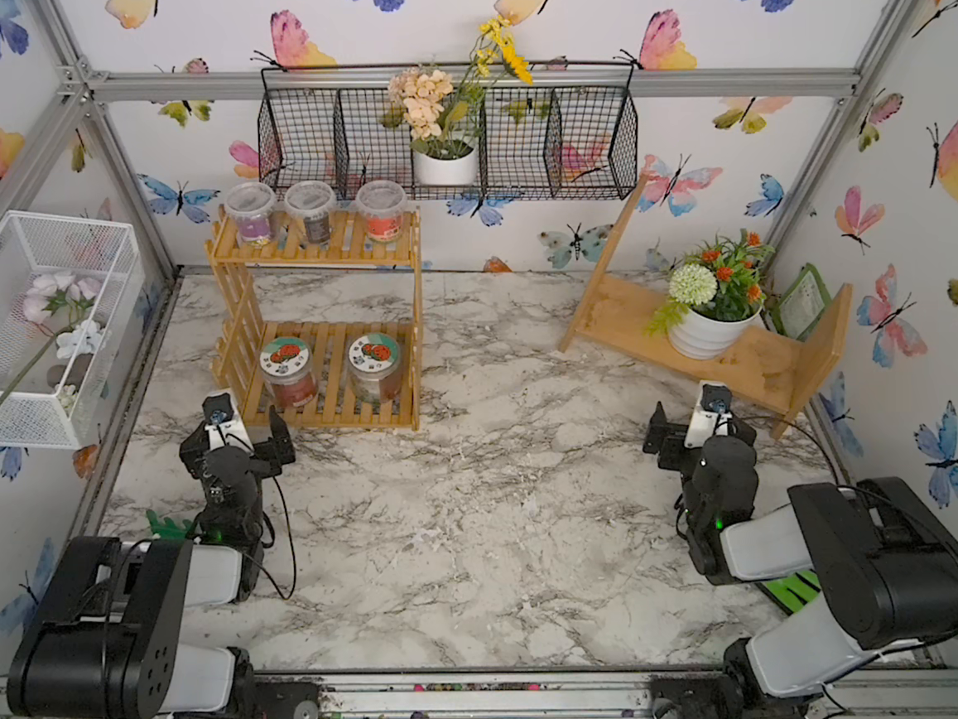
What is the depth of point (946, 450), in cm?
82.0
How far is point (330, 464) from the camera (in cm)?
97.3
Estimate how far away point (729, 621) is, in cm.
82.6
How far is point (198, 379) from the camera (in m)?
1.070
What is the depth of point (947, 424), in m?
0.820
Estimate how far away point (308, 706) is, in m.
0.755
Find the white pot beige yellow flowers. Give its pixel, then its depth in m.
(440, 107), 0.837 m
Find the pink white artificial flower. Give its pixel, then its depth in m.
(54, 301), 0.755 m
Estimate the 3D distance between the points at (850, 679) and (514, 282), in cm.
77.9
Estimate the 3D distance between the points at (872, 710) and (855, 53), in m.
0.898
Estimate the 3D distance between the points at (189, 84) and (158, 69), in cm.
5.6
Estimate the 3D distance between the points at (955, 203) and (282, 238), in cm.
88.7
